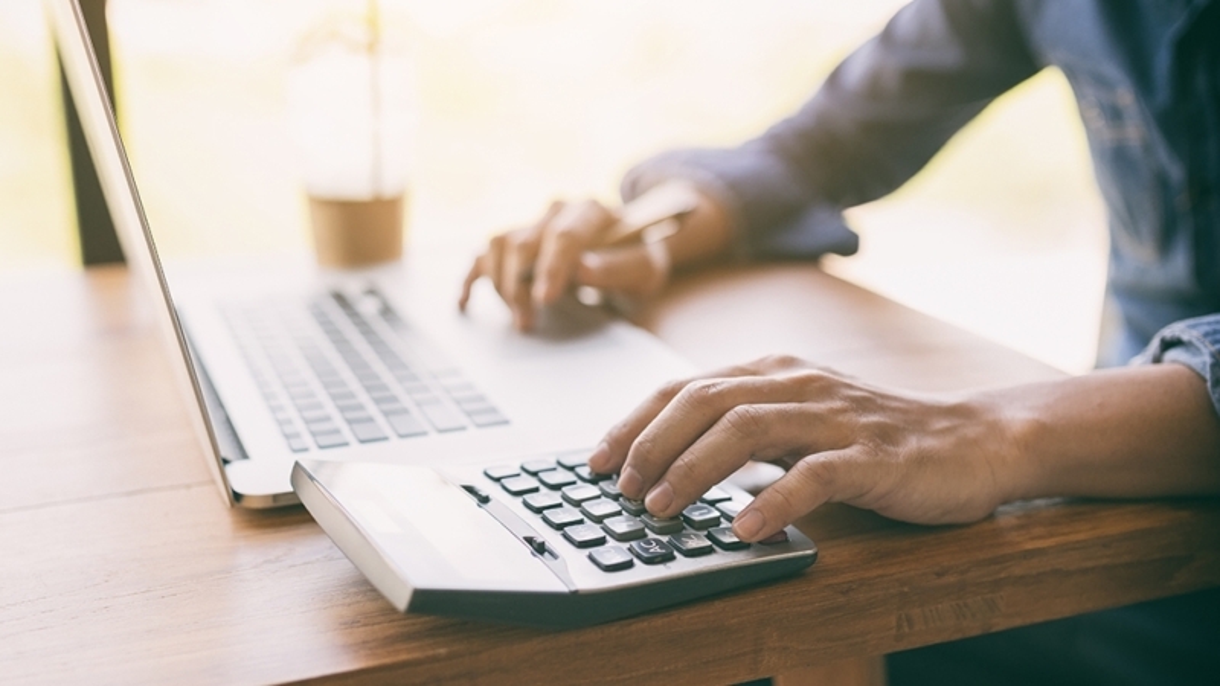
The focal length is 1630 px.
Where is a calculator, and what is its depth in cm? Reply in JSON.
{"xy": [536, 541], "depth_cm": 55.5}
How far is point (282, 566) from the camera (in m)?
0.579
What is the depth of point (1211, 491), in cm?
63.5
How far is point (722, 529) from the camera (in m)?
0.573
